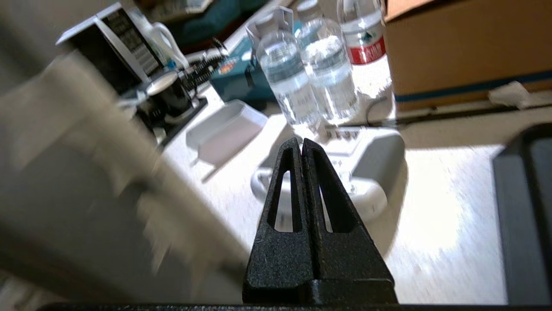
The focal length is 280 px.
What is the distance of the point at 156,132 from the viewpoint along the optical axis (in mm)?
701

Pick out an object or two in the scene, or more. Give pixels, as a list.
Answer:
- white appliance (371,172)
- brown carton (465,43)
- white counter (431,207)

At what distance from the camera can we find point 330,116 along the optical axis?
474 mm

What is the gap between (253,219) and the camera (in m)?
0.394
